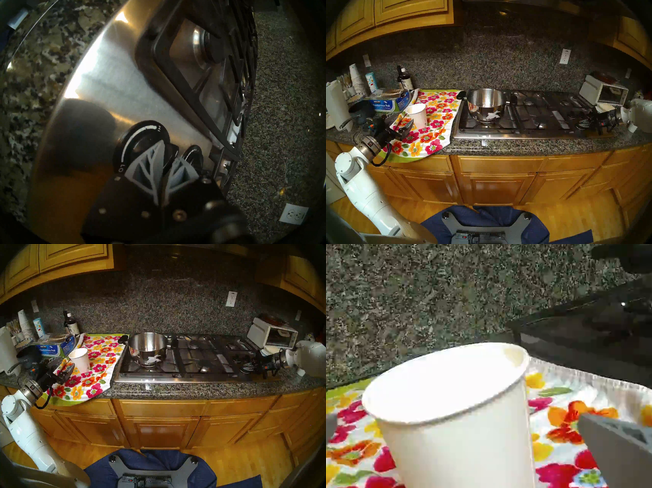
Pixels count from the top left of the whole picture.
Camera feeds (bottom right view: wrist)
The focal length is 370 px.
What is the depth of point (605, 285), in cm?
79.1
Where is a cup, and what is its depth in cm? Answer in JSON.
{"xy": [459, 468], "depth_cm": 15.1}
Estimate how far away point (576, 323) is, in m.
0.559
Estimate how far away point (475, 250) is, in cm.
69.1
